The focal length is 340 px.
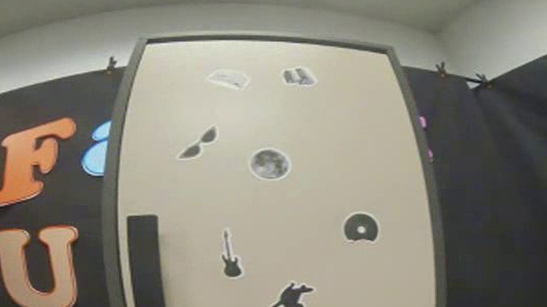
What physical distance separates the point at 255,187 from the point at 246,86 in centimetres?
15.4

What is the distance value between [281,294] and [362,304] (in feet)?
0.322

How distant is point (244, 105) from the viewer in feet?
1.358

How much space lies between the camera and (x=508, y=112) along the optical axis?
994 mm

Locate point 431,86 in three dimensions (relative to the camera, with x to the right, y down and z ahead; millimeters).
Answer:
(552, -311, 1118)

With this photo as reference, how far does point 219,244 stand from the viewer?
1.111 ft

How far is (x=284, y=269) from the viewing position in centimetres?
33.9

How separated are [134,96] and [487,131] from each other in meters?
1.142

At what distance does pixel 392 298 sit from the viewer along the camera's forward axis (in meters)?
0.343

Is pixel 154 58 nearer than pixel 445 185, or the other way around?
pixel 154 58

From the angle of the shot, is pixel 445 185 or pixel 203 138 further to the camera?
pixel 445 185

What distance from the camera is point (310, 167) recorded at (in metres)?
0.390

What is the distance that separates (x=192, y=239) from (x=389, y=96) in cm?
33.9

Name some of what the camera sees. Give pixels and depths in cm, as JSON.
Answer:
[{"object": "dark vertical handle", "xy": [147, 272], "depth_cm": 29.7}]

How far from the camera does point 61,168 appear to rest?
32.99 inches

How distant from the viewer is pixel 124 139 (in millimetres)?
373

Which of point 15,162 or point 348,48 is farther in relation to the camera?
point 15,162

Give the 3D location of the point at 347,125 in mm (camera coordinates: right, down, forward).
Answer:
(91, -43, 423)
